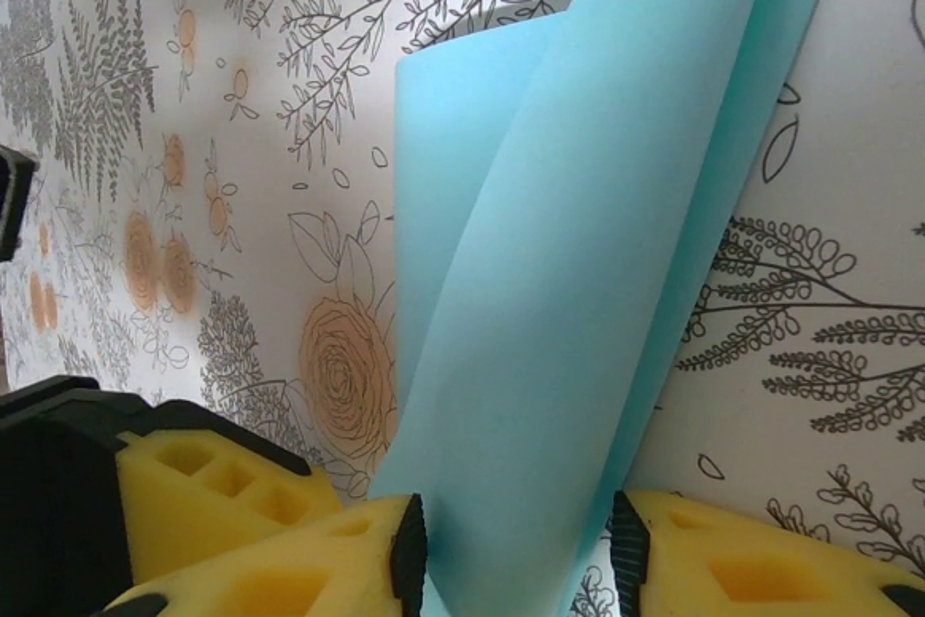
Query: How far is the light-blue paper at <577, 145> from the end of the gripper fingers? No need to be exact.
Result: 2 inches
